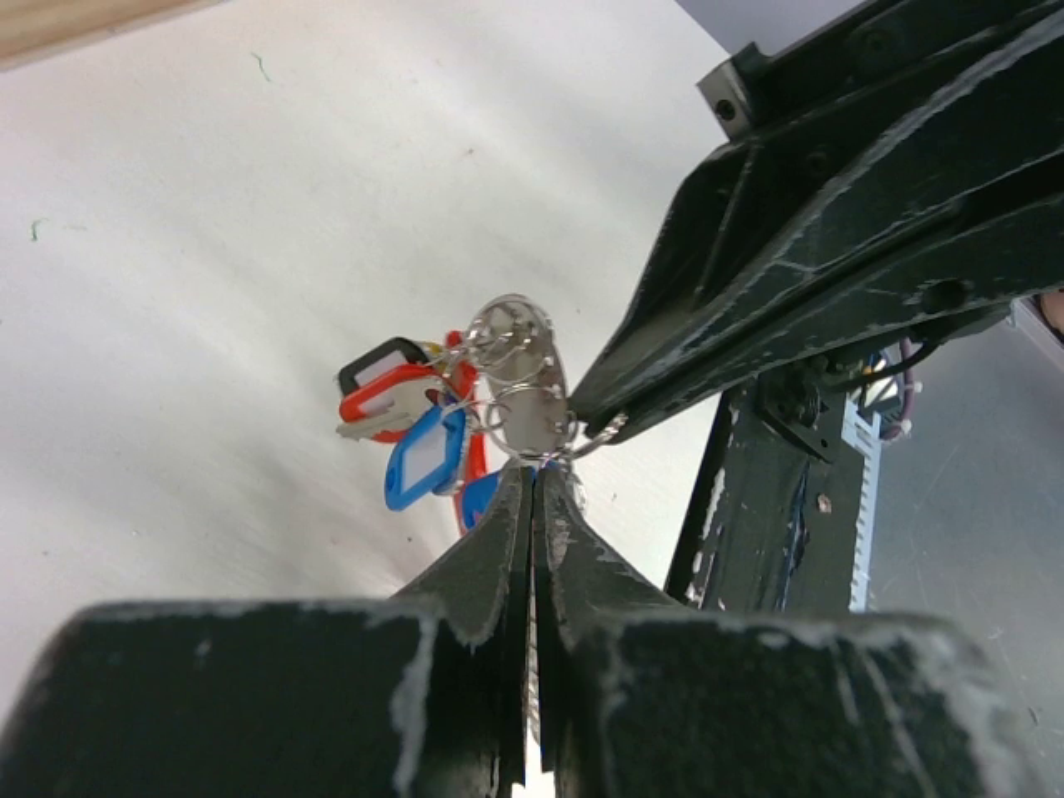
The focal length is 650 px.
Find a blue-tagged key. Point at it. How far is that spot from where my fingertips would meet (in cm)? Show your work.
Where the fingertips would meet: pixel (531, 481), depth ≈ 14.9 cm
Blue-tagged key: pixel (426, 458), depth ≈ 17.5 cm
Forward = object depth - fingertip depth = 17.5 - 14.9 = 2.6 cm
Right of the fingertips ≈ -2.9 cm
Down from the fingertips ≈ -0.3 cm
Distance = sqrt(forward^2 + right^2 + down^2) = sqrt(2.6^2 + (-2.9)^2 + (-0.3)^2) = 3.9 cm
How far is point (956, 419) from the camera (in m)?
0.533
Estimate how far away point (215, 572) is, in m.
0.225
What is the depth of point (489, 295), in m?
0.333
